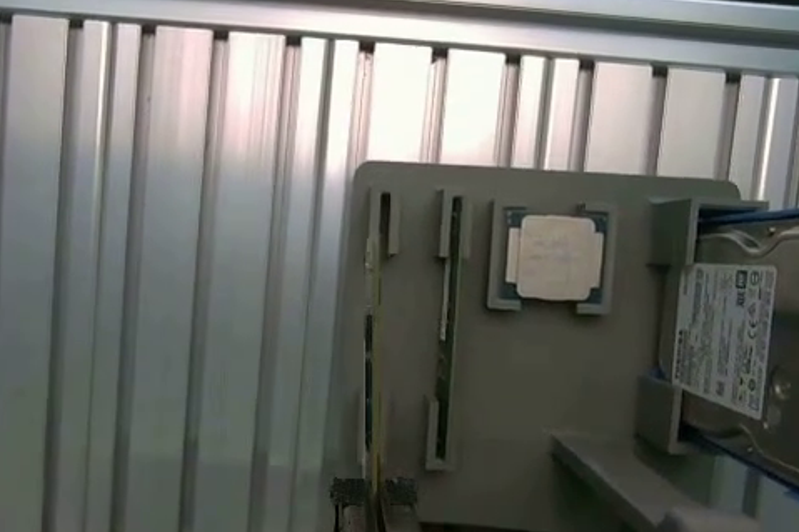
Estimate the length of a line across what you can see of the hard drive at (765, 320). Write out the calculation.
Physical span ≈ 10.6 cm
Edge pixels: (765, 214), (765, 469)
Apparent span = 469 - 214 = 255 px
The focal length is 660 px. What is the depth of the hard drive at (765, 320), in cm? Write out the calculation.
Depth = focal length × physical span / apparent span = 660 × 10.6 / 255 = 27.4 cm
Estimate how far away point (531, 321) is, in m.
0.354
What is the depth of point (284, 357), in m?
0.366
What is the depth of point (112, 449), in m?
0.371
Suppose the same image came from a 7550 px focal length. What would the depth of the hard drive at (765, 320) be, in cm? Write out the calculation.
Depth = focal length × physical span / apparent span = 7550 × 10.6 / 255 = 313.8 cm
